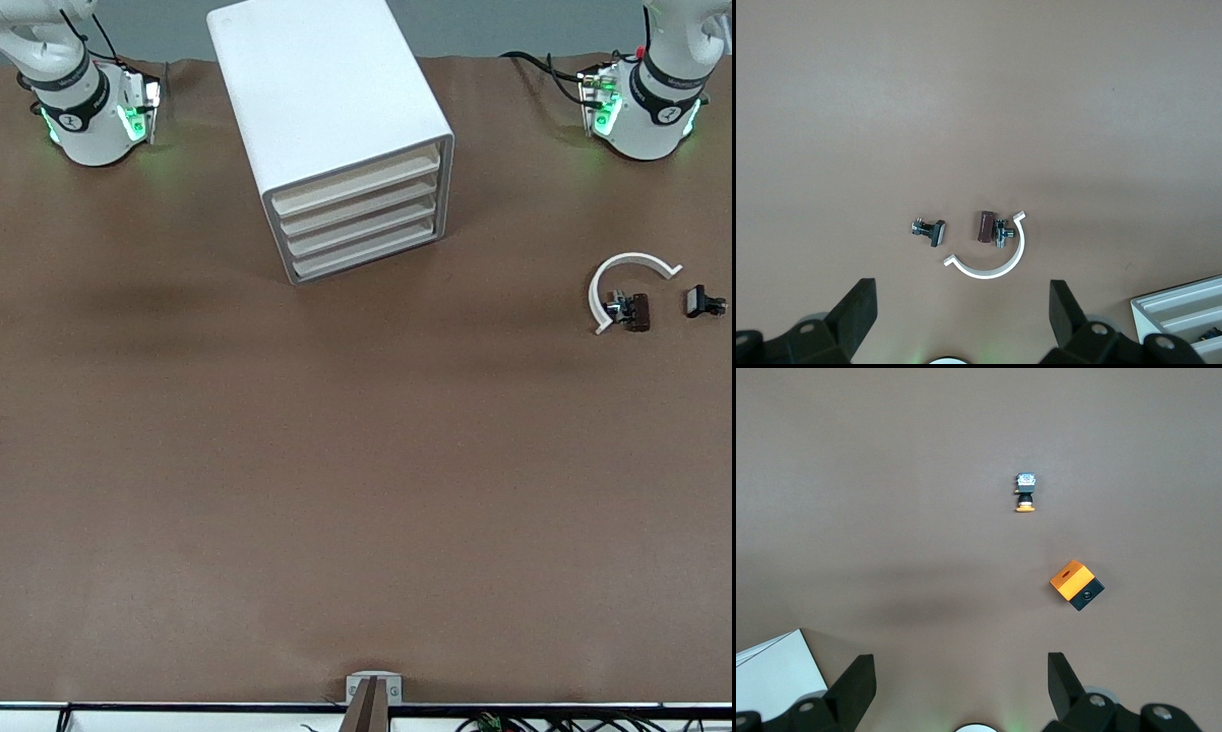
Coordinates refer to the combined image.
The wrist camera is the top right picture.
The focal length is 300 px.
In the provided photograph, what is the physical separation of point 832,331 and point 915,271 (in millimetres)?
545

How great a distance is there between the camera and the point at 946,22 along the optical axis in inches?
21.82

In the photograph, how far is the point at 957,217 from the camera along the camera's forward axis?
2.031 feet

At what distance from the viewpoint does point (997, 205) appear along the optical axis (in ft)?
2.024

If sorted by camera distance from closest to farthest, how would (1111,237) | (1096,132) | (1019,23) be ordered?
(1019,23), (1096,132), (1111,237)

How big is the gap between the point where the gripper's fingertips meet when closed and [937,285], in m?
0.512

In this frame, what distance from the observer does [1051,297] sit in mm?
148

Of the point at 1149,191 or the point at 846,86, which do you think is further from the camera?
the point at 1149,191

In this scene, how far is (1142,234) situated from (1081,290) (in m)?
0.182

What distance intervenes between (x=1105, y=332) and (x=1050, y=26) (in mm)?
587

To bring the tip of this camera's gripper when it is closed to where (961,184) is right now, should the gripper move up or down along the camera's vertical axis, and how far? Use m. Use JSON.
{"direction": "up", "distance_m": 0.064}

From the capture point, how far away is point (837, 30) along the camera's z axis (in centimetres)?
55.1

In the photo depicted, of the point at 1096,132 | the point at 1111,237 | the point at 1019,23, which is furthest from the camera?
the point at 1111,237

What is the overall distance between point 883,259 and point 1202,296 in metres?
0.703

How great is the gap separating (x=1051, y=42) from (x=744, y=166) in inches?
26.01

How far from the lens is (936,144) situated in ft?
1.944

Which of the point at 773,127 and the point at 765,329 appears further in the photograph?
the point at 765,329

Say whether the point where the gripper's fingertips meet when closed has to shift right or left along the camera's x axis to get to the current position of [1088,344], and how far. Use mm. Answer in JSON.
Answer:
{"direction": "right", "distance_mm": 46}

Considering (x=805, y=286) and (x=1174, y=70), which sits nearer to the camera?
(x=1174, y=70)

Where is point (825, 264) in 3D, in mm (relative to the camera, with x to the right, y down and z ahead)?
(-334, 170, 628)

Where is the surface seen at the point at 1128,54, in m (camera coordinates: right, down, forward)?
(0.290, -0.258, 0.573)

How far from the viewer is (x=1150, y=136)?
23.66 inches

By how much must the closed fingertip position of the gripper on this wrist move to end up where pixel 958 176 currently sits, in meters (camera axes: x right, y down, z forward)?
(-0.037, -0.081, 0.440)

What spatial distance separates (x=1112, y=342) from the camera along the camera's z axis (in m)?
0.098

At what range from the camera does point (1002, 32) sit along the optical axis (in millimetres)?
560

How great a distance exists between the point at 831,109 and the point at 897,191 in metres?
0.205

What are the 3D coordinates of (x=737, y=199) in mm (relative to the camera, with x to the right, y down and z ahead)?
(-500, 28, 599)
